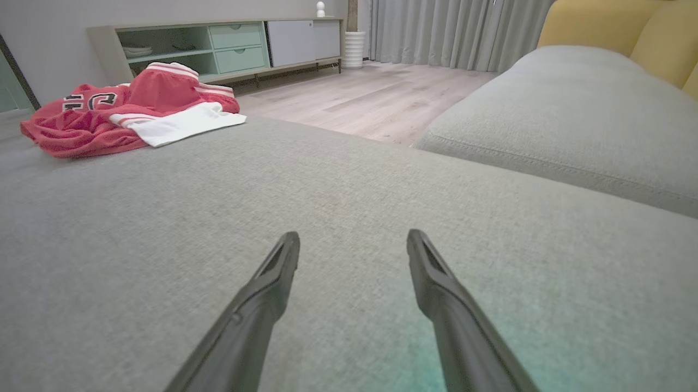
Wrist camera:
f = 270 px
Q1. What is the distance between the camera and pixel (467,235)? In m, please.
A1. Around 0.158 m.

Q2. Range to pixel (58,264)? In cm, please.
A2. About 14.8 cm from the camera.

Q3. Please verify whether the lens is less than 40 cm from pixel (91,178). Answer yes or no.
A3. Yes

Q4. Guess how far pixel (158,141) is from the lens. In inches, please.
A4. 11.2 in, roughly.

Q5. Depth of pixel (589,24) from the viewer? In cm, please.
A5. It's 174.2 cm away.

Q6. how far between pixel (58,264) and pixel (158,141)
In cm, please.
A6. Around 17.9 cm.

